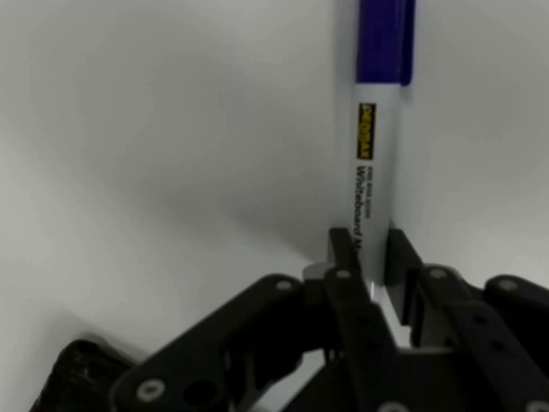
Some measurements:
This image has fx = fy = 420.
the spot at pixel (163, 298) depth estimate: 0.18 metres.
the spot at pixel (35, 297) depth from viewpoint: 0.18 metres.
depth reading for the spot at pixel (125, 218): 0.17 metres.
nearest to cam (the spot at pixel (426, 391)|the spot at pixel (522, 127)): The spot at pixel (426, 391).
the spot at pixel (426, 391) to the spot at pixel (125, 218) straight line: 0.13 metres.
est. distance the spot at pixel (366, 246) to the spot at pixel (35, 297): 0.14 metres.
real distance the spot at pixel (163, 298) to the spot at pixel (118, 88): 0.09 metres.
